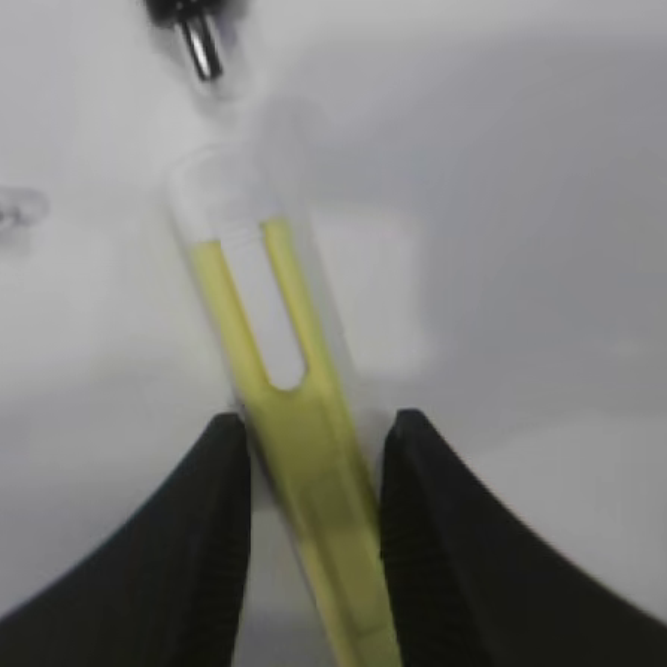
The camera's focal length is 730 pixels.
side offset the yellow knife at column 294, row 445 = left by 0.3 centimeters
